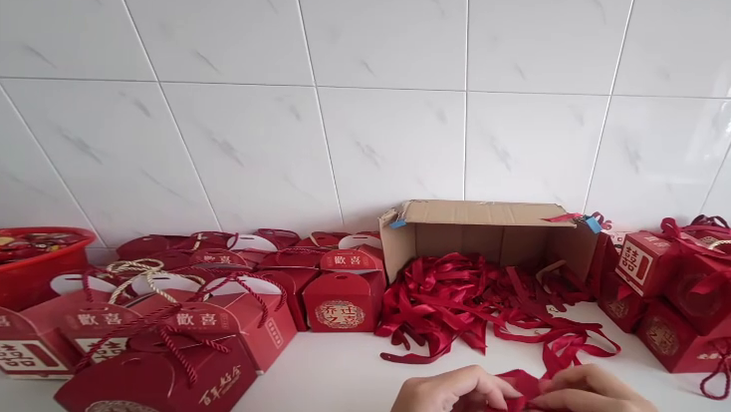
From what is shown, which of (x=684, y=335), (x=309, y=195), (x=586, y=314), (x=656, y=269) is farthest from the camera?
(x=309, y=195)

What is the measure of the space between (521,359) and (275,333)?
0.330 m

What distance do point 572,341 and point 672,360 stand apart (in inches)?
4.97

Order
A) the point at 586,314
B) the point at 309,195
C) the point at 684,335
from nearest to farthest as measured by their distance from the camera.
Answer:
the point at 684,335 < the point at 586,314 < the point at 309,195

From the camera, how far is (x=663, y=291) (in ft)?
0.989

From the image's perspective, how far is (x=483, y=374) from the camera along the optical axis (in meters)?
0.186

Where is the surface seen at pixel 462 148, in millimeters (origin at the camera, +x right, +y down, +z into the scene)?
(182, -147, 609)

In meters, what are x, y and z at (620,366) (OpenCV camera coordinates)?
(0.315, 0.271, 0.292)

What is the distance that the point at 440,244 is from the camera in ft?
2.225

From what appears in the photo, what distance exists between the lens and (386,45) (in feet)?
1.921

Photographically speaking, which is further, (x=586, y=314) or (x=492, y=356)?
(x=586, y=314)

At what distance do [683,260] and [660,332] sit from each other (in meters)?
0.136

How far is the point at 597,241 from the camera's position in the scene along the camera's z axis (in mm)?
446

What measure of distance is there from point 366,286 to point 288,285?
10.7 centimetres

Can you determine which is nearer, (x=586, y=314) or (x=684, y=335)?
(x=684, y=335)

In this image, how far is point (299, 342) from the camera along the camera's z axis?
1.550 ft

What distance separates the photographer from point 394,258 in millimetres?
594

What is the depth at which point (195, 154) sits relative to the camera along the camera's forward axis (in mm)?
772

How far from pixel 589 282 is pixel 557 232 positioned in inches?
6.03

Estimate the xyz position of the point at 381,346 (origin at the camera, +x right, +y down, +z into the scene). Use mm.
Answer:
(16, 258, 421)

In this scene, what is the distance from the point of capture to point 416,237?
0.688 meters

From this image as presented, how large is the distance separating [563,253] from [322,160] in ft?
1.748

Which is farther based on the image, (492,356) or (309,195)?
(309,195)
